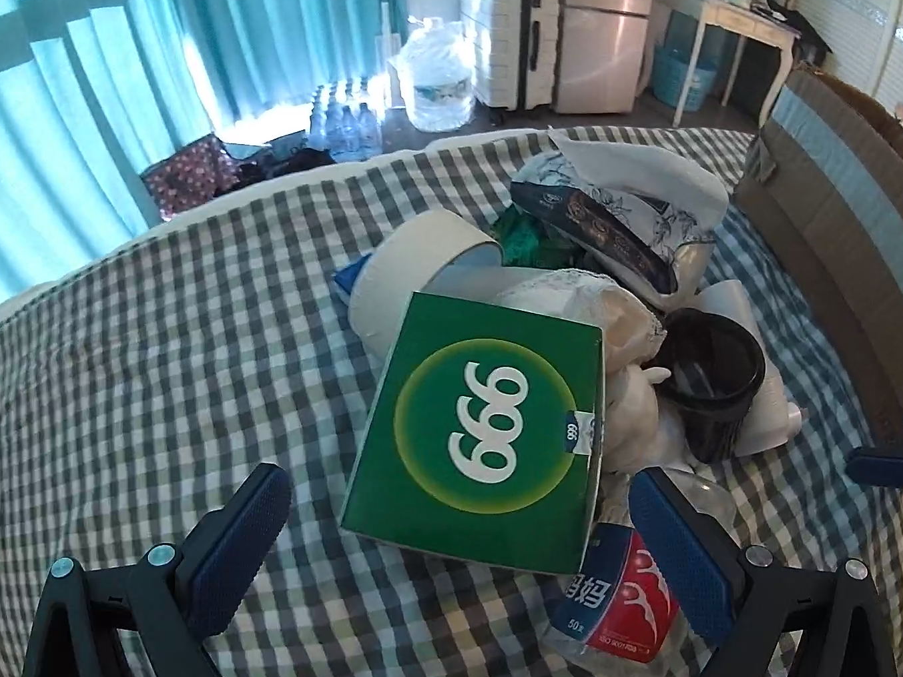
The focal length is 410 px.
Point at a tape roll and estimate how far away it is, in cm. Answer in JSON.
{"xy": [432, 242], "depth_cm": 16.8}
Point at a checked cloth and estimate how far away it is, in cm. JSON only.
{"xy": [131, 395], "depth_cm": 20.5}
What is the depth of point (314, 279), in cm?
24.0
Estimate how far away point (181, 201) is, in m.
1.098
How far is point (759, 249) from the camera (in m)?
0.248
